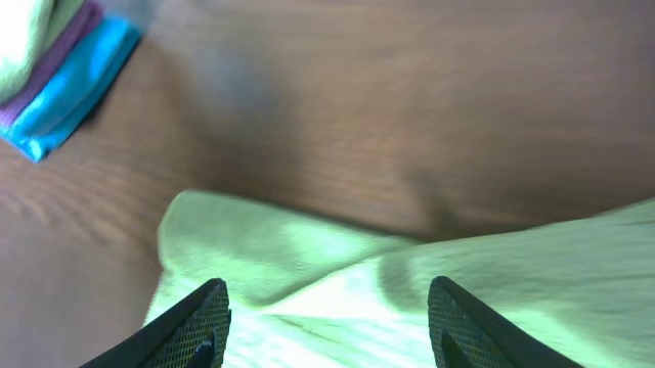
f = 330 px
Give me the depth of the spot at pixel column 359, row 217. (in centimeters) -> 18.8 cm
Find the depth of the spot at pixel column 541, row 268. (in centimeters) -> 14.5 cm
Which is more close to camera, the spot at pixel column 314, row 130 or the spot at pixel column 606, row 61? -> the spot at pixel column 606, row 61
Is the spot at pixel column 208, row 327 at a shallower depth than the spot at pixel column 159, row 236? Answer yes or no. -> yes
